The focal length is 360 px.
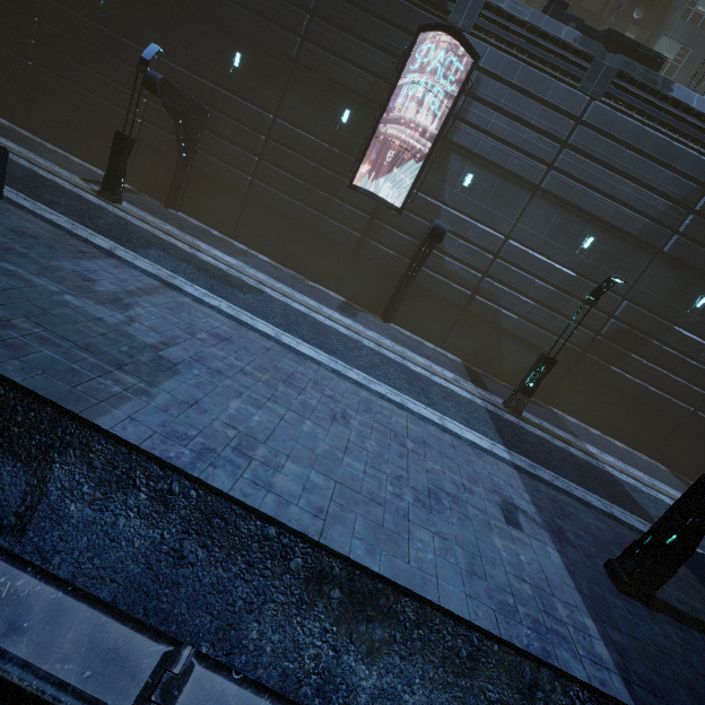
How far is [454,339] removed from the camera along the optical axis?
60.0 ft

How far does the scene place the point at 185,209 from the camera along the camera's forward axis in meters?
18.4

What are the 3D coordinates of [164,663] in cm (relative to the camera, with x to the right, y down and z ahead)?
(-158, 262, 302)

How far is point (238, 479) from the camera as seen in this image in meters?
4.67

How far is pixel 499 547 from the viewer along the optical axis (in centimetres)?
601

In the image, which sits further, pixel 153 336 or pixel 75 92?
pixel 75 92

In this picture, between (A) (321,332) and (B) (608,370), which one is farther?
(B) (608,370)

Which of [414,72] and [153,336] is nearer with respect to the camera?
[153,336]

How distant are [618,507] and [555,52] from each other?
677 inches

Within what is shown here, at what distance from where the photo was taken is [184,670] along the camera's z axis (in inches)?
120

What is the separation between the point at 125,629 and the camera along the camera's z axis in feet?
10.2

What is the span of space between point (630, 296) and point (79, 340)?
803 inches

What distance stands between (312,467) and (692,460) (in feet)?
72.3

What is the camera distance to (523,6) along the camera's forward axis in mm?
14860

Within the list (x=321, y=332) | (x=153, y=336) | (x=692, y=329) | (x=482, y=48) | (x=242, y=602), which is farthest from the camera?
(x=692, y=329)

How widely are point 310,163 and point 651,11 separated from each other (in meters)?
27.4

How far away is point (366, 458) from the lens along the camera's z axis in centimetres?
650

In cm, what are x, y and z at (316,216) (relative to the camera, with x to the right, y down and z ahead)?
(-171, -655, 1737)

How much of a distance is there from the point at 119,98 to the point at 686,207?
25920mm

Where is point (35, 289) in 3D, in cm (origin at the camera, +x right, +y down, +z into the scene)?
(-558, -111, 631)

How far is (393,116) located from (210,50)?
29.0ft

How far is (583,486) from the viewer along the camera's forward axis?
10.4 meters

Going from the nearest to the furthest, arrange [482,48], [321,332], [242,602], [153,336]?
[242,602]
[153,336]
[321,332]
[482,48]
